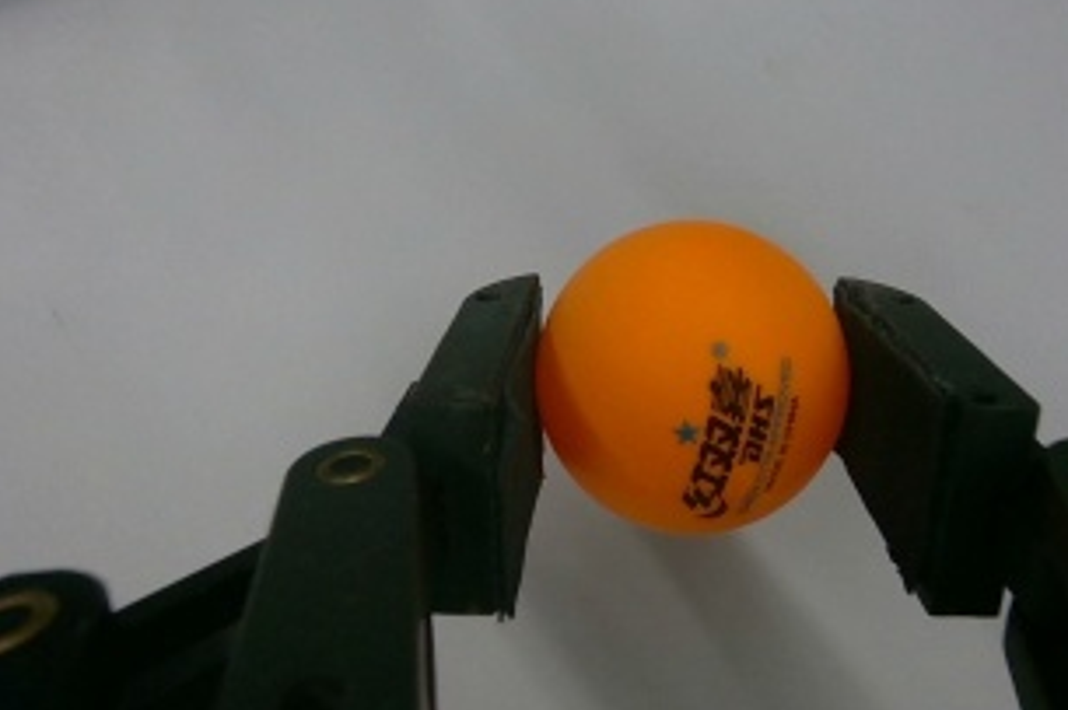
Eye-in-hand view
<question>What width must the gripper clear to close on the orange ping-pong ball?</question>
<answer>About 1.3 in</answer>
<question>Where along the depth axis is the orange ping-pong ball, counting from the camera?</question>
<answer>About 2.7 in</answer>
